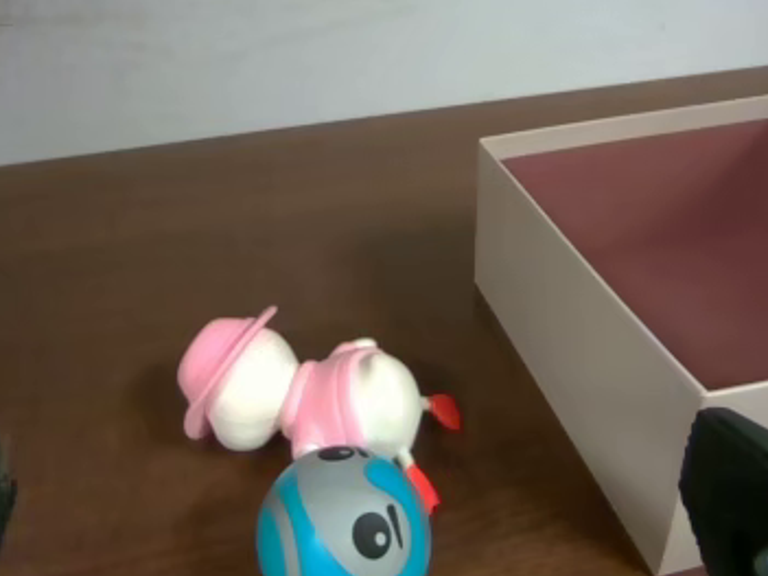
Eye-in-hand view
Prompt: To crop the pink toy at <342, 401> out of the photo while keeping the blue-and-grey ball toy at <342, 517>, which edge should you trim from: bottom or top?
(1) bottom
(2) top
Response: 2

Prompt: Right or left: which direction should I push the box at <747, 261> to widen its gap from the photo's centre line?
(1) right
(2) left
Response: 1

